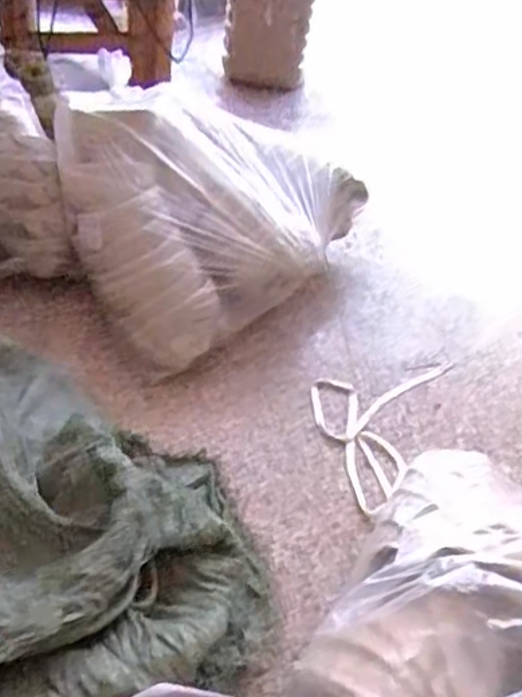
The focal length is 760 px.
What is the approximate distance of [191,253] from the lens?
43.22 inches

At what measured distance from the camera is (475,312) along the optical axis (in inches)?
51.61

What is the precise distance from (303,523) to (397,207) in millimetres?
768

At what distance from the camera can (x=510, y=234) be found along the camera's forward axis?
59.34 inches

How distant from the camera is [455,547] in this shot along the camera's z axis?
2.509 feet

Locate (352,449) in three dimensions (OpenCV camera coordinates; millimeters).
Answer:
(127, 142, 1065)

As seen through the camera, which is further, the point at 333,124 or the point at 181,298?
the point at 333,124

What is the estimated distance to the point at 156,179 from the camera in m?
1.110

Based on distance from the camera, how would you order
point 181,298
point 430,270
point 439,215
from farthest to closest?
point 439,215, point 430,270, point 181,298

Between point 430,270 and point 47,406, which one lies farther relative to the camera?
point 430,270

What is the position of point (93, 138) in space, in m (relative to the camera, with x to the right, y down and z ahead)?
(-0.233, -0.288, 1.073)

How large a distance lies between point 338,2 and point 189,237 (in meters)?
0.885

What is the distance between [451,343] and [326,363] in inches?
8.58

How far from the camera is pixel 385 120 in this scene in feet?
5.776

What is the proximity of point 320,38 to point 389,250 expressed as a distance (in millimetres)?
619

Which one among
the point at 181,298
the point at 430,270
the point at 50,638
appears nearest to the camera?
the point at 50,638

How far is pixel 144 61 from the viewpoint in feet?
4.873

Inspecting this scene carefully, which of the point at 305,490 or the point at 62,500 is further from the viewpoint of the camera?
the point at 305,490

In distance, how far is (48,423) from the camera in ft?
2.986

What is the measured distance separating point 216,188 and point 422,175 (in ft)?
2.116

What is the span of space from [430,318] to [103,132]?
0.597 metres

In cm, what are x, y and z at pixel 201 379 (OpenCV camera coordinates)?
(-8.7, 4.6, 111.3)

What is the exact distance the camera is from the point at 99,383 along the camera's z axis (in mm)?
1102
